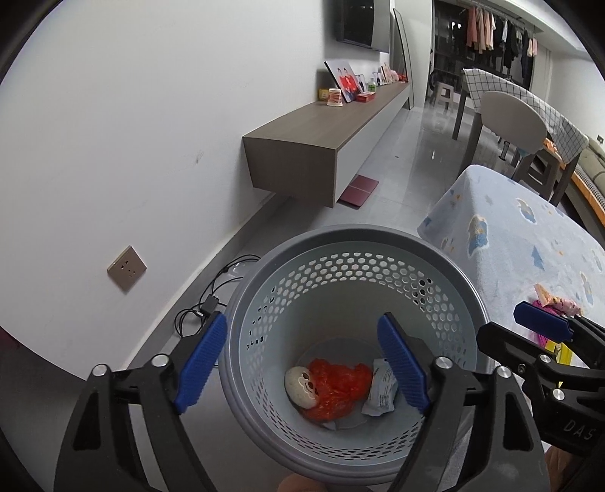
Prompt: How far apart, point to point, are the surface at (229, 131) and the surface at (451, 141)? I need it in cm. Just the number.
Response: 207.7

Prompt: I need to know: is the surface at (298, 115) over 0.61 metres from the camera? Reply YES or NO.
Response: YES

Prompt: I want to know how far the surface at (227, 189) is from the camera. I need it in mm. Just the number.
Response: 695

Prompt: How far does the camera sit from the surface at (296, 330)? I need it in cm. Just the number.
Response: 34.1

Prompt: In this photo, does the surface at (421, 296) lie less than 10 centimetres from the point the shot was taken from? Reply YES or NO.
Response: NO

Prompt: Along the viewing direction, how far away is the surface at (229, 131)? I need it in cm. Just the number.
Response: 60.4

